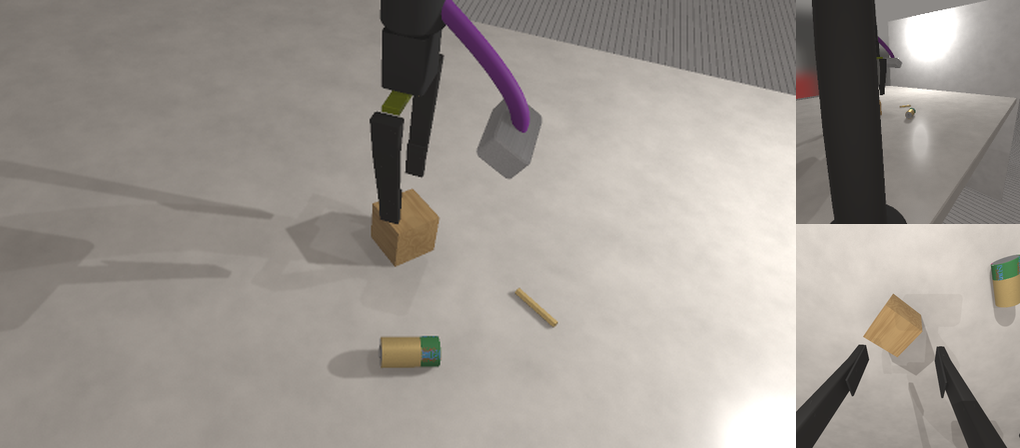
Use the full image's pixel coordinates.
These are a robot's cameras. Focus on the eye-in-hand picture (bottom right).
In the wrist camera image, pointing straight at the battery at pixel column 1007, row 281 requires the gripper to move up.
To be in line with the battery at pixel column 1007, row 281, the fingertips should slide 109 mm to the right.
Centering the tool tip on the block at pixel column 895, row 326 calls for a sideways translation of 9 mm to the left.
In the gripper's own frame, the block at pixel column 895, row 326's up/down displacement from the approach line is 10 mm up.
